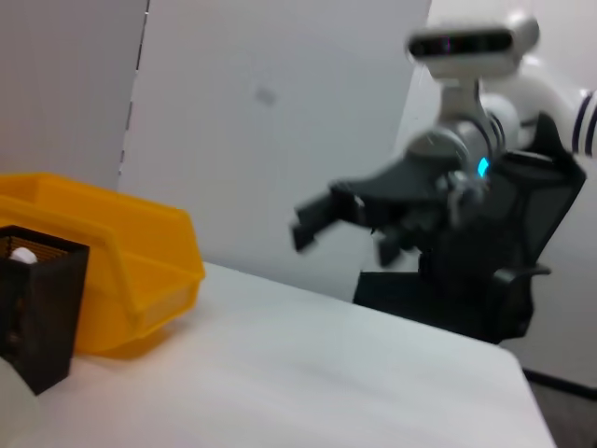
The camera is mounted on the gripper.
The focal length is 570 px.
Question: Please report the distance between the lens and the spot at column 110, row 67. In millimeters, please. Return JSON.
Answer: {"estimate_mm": 782}

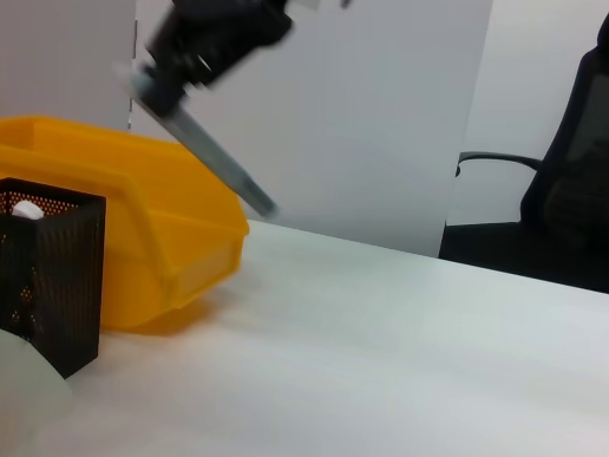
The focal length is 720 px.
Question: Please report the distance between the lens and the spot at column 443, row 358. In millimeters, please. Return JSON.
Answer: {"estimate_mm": 550}

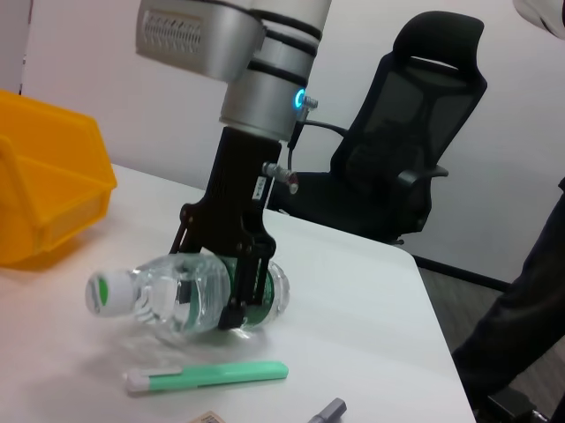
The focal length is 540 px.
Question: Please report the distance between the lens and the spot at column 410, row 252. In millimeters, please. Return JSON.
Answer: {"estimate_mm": 2839}

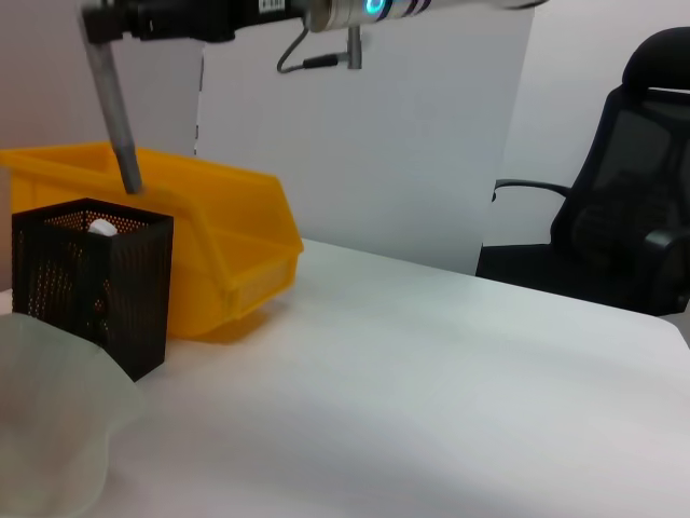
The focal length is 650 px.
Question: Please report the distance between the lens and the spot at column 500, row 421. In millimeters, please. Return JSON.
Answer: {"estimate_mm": 468}

